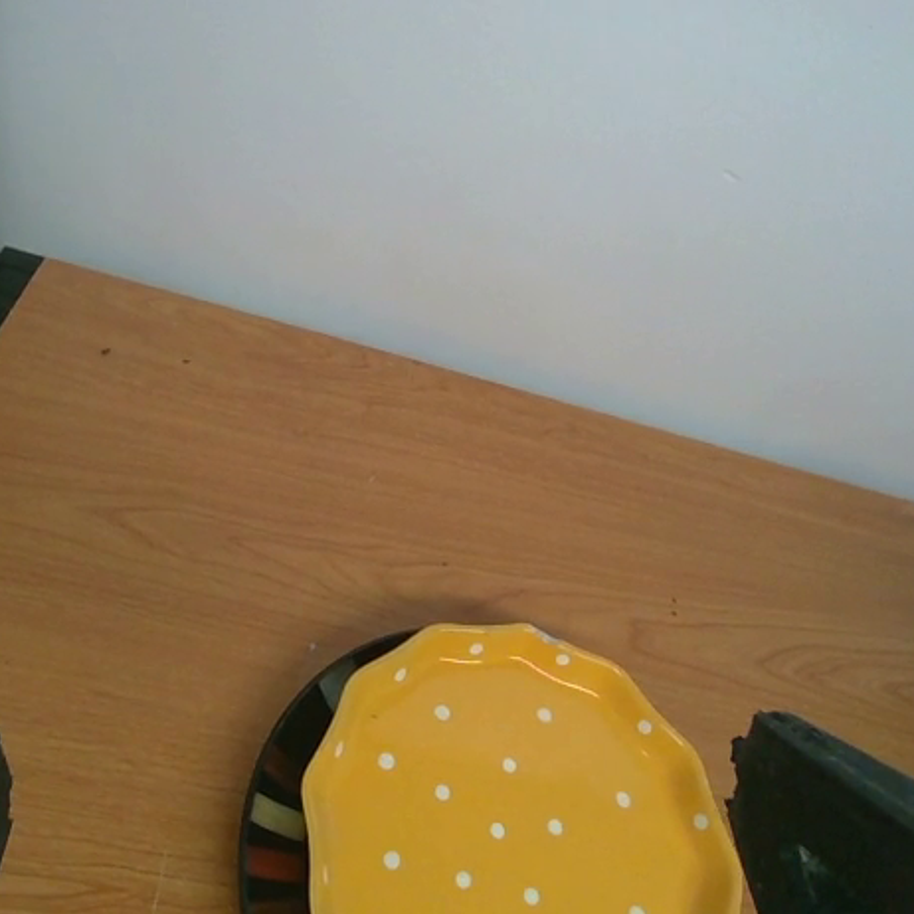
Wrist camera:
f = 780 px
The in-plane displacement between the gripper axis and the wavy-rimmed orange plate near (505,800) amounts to 6 cm right and 21 cm down.
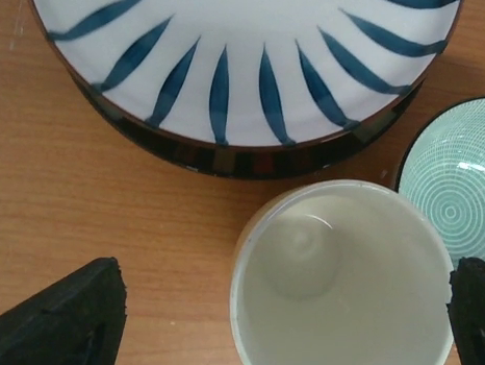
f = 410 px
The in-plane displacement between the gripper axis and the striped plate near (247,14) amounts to 2 cm left and 4 cm up.
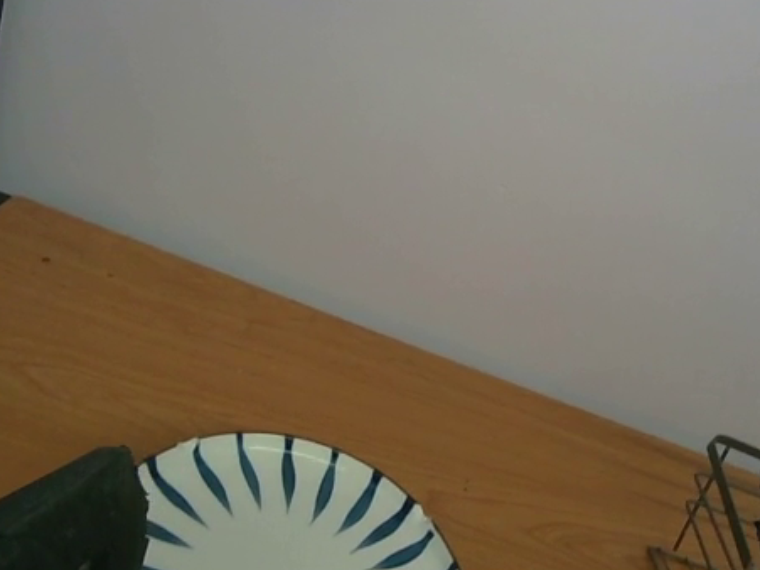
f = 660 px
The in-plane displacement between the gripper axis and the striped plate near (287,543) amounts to 9 cm left and 22 cm down.
